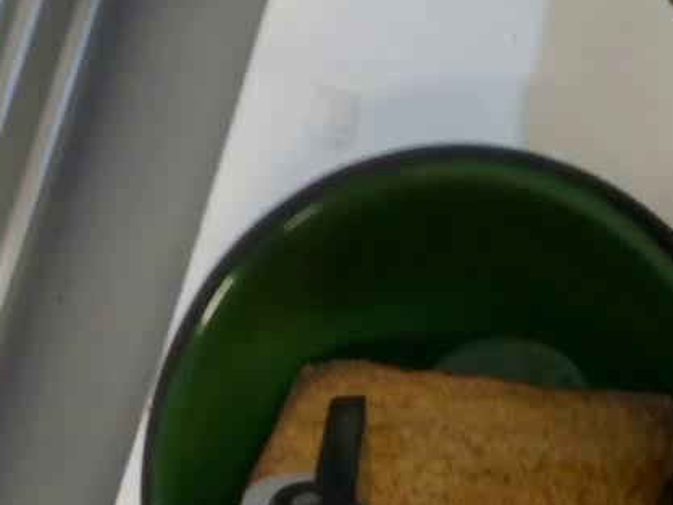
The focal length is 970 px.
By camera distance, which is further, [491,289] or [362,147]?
[362,147]

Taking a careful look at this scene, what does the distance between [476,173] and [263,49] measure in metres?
0.131

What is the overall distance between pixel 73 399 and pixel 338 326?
0.813 feet

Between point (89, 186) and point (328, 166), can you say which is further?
point (89, 186)

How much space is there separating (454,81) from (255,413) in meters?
0.117

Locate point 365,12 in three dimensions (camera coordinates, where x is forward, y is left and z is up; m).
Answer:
(0.317, -0.009, 0.078)

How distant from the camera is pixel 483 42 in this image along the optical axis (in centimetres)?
29.6

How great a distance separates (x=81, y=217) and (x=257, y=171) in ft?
0.527

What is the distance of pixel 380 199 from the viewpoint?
0.241 meters

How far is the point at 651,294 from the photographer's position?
0.698ft

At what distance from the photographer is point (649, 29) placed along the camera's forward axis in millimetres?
272

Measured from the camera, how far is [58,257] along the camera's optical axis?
1.490 feet

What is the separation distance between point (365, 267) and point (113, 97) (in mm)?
241

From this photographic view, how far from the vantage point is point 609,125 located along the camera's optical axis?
0.274m

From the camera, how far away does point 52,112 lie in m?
0.426

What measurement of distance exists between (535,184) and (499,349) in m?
0.058

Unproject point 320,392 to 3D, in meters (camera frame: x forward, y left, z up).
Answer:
(0.246, 0.004, -0.035)

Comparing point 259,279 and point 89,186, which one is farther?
point 89,186

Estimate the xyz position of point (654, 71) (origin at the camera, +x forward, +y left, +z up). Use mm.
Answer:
(270, -89, 51)

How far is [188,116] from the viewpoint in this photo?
0.499 m

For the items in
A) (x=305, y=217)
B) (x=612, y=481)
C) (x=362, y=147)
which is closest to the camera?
(x=612, y=481)

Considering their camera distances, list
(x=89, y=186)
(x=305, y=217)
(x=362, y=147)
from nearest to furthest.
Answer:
(x=305, y=217) → (x=362, y=147) → (x=89, y=186)

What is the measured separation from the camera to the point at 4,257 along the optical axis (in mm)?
428
